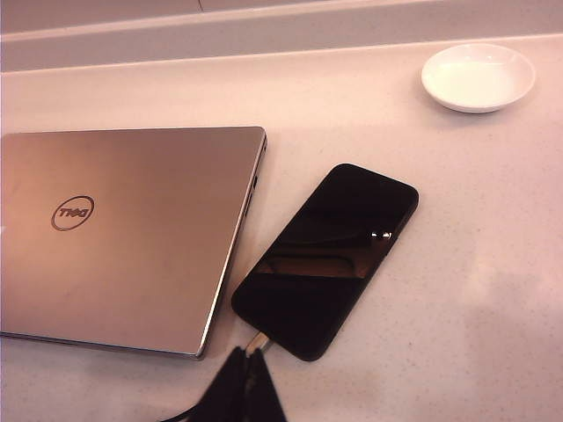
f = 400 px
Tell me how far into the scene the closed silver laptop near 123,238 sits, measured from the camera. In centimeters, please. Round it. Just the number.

34

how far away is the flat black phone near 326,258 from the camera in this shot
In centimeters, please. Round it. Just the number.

30

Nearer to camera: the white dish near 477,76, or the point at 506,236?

point at 506,236

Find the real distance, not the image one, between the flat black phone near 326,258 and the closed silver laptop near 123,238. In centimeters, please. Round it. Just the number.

17

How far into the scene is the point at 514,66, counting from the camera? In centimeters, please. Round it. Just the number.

40

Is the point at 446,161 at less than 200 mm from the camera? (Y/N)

N

